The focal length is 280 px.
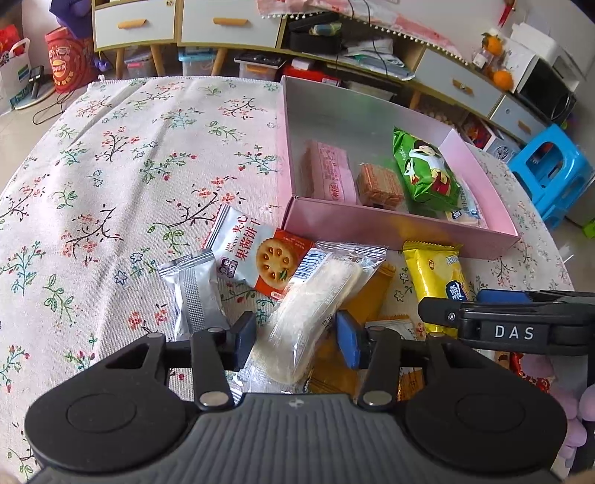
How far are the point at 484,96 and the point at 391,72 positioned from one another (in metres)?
0.40

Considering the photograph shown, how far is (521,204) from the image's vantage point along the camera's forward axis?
0.944 ft

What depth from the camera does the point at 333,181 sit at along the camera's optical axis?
0.550ft

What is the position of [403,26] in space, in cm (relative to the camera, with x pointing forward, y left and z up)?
(57.3, -32.6, 68.2)

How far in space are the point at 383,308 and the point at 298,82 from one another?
20.5 centimetres

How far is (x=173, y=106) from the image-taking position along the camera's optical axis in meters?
0.22

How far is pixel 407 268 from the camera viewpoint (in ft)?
0.58

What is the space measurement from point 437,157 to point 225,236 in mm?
178

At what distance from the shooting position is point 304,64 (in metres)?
0.71

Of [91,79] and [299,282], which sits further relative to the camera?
[91,79]

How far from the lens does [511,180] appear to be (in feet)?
1.05

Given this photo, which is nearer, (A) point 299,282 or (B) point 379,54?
(A) point 299,282

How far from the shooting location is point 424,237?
16.8 centimetres

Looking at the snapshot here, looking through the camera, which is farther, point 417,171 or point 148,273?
point 417,171

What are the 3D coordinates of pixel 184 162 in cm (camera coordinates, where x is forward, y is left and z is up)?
(18.2, 8.0, 6.6)

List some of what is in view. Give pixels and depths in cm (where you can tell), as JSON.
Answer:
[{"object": "clear-wrapped white cake", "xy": [316, 313]}, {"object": "bench", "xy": [112, 168], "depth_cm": 16.7}]

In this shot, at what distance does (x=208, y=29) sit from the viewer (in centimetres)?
57.7

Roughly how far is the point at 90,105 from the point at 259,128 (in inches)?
7.65
